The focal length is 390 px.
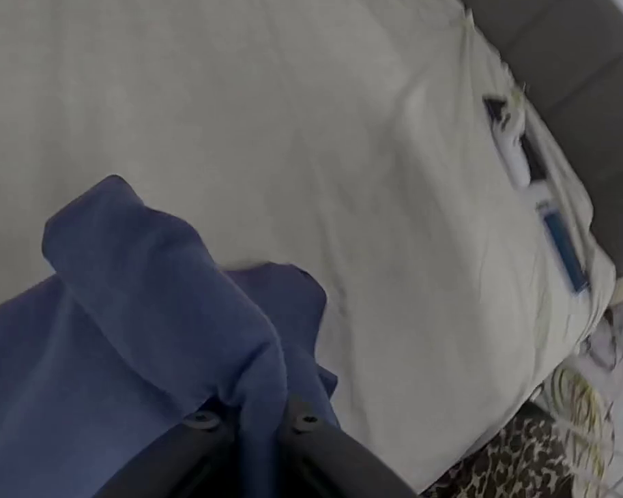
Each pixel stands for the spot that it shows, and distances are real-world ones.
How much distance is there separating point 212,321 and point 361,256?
22.1 centimetres

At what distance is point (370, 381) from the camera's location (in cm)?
28.8

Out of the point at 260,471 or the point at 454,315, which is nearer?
the point at 260,471

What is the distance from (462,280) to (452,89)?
311mm

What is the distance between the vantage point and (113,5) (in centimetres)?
29.9

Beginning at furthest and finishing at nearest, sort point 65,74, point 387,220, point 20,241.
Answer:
point 387,220, point 65,74, point 20,241

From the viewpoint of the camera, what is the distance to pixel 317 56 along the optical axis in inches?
16.04

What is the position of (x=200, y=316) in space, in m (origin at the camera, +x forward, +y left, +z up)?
(0.120, 0.036, -0.022)

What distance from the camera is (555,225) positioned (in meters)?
0.54

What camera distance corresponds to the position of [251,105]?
33.2 cm

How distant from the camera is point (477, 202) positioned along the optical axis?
45.1 centimetres

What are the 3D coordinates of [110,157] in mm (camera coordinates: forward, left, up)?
(248, 144, 66)

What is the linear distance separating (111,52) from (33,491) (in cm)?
33.8

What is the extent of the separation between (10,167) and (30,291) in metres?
0.09

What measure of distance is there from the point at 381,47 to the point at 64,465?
0.56 metres

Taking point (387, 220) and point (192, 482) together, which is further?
point (387, 220)

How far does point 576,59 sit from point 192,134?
26.38 inches

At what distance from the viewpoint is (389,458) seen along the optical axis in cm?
27.5

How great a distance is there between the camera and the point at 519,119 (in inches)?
20.19

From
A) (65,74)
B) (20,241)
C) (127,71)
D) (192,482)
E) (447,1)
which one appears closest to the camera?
(192,482)

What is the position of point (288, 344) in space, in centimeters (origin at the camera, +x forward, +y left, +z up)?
(24.4, 1.4, -6.1)

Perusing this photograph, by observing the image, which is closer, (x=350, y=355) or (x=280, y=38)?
(x=350, y=355)

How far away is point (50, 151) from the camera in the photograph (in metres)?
0.22
